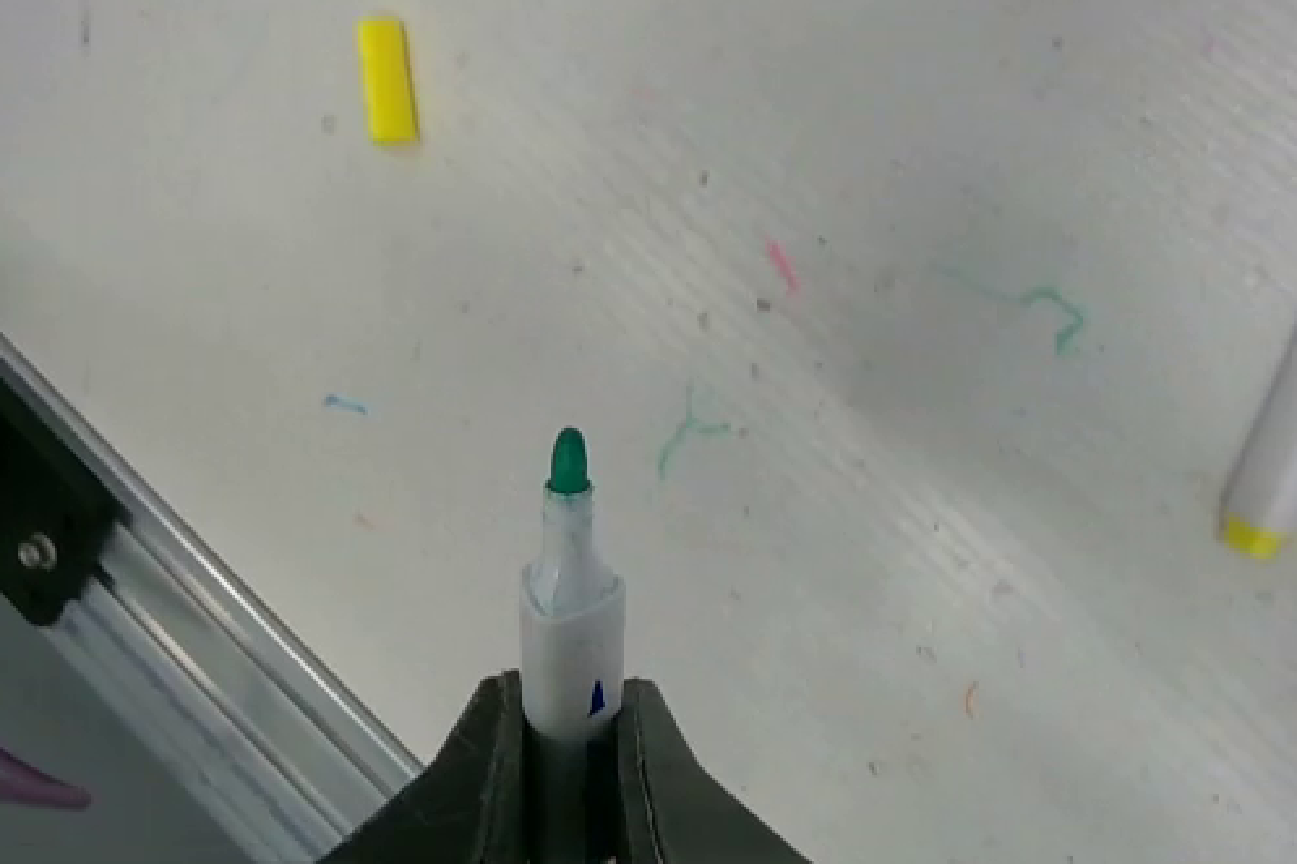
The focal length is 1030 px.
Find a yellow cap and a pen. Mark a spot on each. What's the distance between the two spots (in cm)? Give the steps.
Yellow cap: at (390, 100), depth ≈ 27.2 cm
Pen: at (570, 591), depth ≈ 11.6 cm
Gap across the image ≈ 13.1 cm
Depth gap = 27.2 − 11.6 = 15.6 cm
Straight-line distance = √(gap across the image² + depth gap²) = √(13.1² + 15.6²) = 20.4 cm
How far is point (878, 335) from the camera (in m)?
0.239
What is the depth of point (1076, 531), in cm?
23.1
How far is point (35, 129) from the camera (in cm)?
33.7
